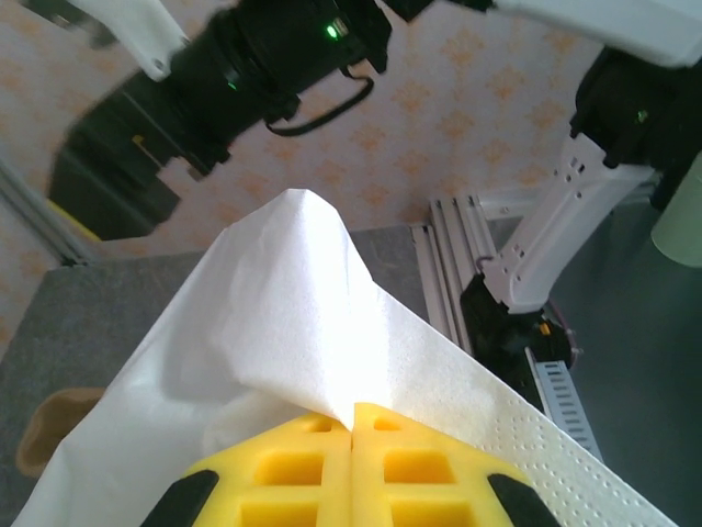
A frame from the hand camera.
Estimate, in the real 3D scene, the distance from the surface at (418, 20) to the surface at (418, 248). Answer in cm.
Approximately 35.4 cm
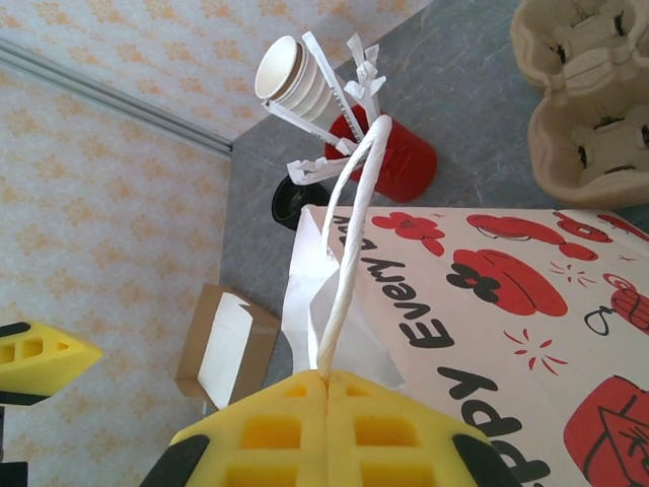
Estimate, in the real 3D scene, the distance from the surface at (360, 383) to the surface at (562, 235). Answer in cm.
Approximately 22.3 cm
